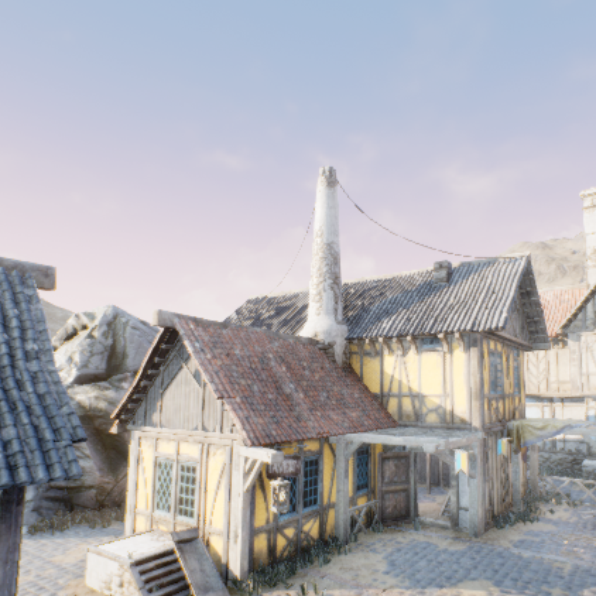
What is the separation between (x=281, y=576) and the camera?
30.0 ft

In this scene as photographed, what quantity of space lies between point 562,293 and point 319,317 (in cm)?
1616

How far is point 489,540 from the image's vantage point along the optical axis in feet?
37.2

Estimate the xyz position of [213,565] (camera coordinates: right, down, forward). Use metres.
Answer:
(-1.71, 5.55, 9.09)

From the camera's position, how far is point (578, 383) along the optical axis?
1970 centimetres

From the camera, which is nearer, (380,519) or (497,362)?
(380,519)

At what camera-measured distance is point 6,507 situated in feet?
19.9

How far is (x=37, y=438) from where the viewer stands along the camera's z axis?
19.6 ft

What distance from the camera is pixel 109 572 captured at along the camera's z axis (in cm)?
904

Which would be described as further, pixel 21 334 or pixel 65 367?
pixel 65 367

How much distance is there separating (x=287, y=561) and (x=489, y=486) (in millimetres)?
6676

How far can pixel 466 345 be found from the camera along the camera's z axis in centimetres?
1307

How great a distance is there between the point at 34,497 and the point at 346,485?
9590 mm

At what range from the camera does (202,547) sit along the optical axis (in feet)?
31.2

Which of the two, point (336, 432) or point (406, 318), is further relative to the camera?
point (406, 318)

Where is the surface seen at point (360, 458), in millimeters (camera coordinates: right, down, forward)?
(1894, 4811, 12912)

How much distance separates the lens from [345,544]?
11.3 m

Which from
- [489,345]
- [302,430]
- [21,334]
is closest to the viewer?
[21,334]

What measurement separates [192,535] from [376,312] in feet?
30.7

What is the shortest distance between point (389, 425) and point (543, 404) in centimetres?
1345

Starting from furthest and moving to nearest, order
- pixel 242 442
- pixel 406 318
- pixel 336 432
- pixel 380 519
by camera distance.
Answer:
pixel 406 318 → pixel 380 519 → pixel 336 432 → pixel 242 442

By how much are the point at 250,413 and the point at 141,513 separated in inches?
165

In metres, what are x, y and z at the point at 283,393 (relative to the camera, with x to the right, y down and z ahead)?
(-0.34, 2.52, 11.65)
